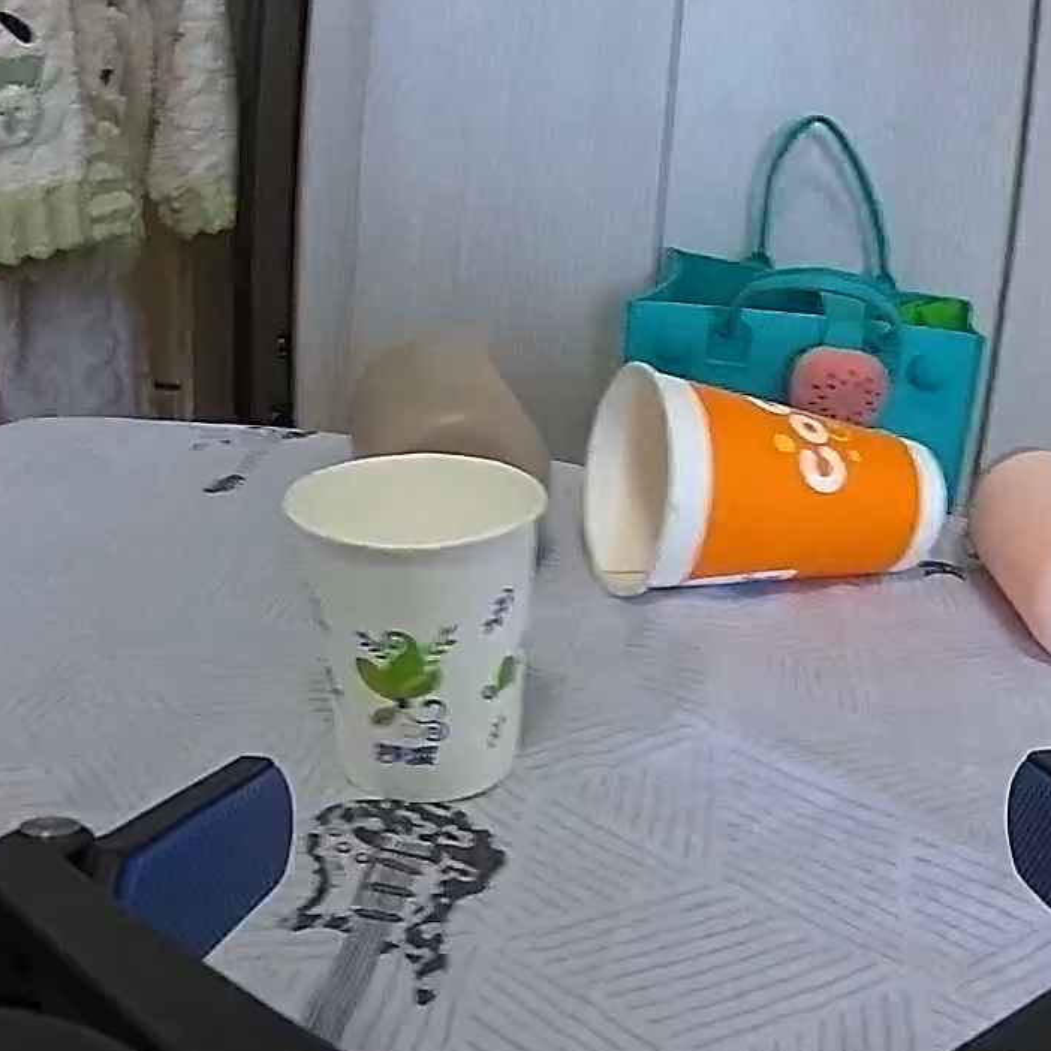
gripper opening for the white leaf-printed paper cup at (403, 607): 5.4 cm
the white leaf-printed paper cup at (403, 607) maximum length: 9.6 cm
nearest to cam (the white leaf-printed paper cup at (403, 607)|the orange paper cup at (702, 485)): the white leaf-printed paper cup
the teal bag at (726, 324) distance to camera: 88.3 cm
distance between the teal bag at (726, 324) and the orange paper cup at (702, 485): 49.9 cm
